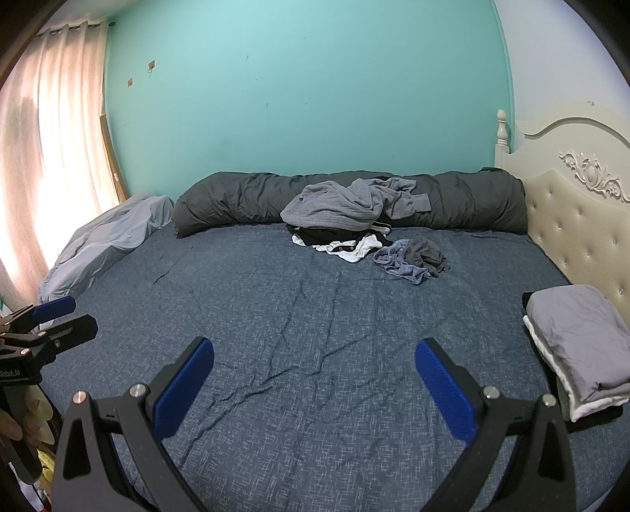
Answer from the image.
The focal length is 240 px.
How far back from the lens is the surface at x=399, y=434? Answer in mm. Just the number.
328
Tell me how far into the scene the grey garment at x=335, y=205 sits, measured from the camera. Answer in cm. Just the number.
87.9
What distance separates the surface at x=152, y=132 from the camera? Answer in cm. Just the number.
123.2
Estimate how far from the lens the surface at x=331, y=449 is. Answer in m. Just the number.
0.323
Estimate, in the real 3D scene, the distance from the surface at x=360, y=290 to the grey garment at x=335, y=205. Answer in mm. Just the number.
365
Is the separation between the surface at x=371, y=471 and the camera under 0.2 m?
no
